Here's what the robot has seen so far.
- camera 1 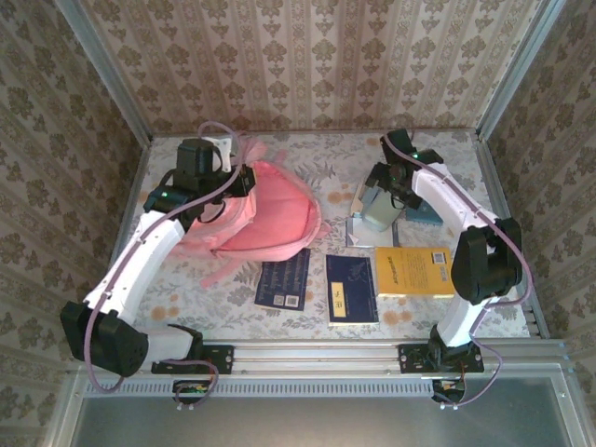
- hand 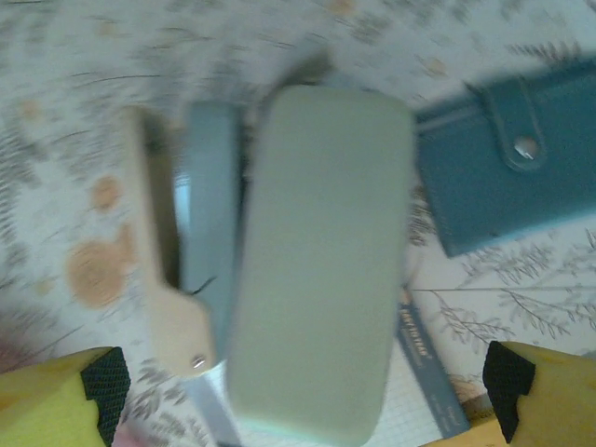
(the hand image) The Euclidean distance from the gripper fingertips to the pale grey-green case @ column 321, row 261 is 2.9 in.
